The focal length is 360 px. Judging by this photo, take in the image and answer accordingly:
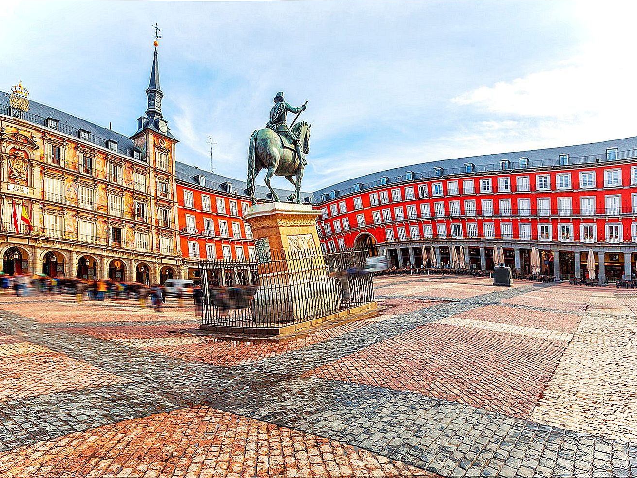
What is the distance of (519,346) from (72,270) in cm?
3314

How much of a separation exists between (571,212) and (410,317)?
125 feet

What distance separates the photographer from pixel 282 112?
10091 millimetres

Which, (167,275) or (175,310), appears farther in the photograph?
(167,275)

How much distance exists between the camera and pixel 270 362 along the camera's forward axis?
5.72m

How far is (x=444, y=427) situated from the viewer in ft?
11.5

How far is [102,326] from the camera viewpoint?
364 inches

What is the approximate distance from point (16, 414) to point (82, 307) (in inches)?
495

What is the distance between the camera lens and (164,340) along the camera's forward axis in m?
7.71

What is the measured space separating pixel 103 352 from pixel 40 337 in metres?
2.13

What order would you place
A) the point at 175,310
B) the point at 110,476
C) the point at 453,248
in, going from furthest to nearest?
the point at 453,248 → the point at 175,310 → the point at 110,476

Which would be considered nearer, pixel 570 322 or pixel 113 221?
pixel 570 322

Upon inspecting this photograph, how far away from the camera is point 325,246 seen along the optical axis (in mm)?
57051

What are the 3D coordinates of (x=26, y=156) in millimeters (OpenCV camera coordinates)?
(-23319, -6590, 28504)

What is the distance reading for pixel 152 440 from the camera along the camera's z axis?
3.25 meters

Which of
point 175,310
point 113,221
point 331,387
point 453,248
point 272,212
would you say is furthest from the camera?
point 453,248

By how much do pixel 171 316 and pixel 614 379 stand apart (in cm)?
1214

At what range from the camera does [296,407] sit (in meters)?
3.95

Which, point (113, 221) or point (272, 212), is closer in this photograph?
point (272, 212)

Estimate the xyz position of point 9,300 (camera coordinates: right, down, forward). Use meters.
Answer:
(-13.58, 2.70, 15.69)

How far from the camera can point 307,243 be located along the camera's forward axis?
383 inches

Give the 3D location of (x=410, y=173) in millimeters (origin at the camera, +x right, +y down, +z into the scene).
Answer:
(12360, -8796, 48532)

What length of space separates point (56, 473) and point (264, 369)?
285 centimetres
